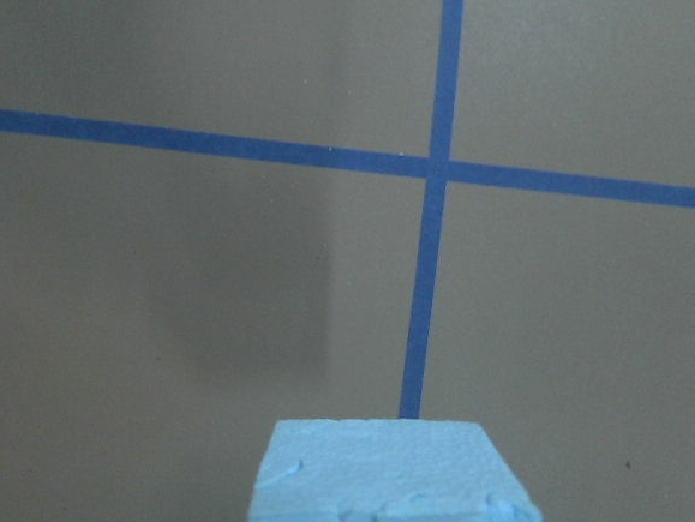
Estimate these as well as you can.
How far is the point at 125,486 from me, looking through this camera? Use a full sentence.
The scene depth at the point at 125,486 is 25.8 cm.
If I drew a straight line from the point at 648,232 to the point at 511,127, how long would it be? Use a full sentence.
The point at 648,232 and the point at 511,127 sit about 8.3 cm from each other.
Say the depth of the point at 280,319. Use a full sentence.
As far as I can tell, the point at 280,319 is 26.0 cm from the camera.
How far does the point at 511,127 lie from the point of view of this shot? Use a full sentence.
From the viewpoint of this photo, the point at 511,127 is 26.4 cm away.
How much is the distance from the point at 243,4 to the point at 54,413? Use a full sentence.
The actual distance between the point at 243,4 and the point at 54,413 is close to 20.7 cm.
